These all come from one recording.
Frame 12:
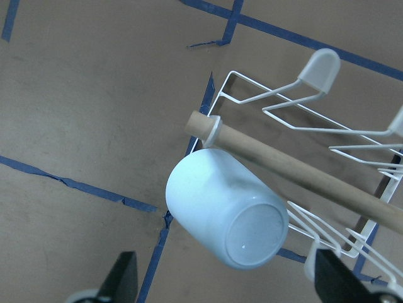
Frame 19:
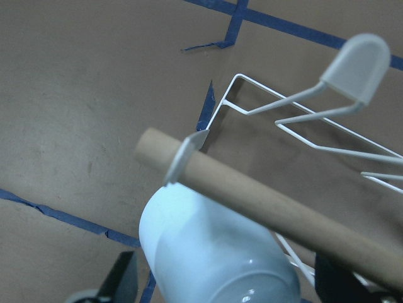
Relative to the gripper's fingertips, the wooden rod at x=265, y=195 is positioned 1.1 cm right, 4.7 cm up and 4.7 cm back.
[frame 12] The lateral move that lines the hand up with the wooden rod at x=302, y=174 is 4.5 cm right.
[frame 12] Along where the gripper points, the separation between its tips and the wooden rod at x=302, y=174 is 1.2 cm.
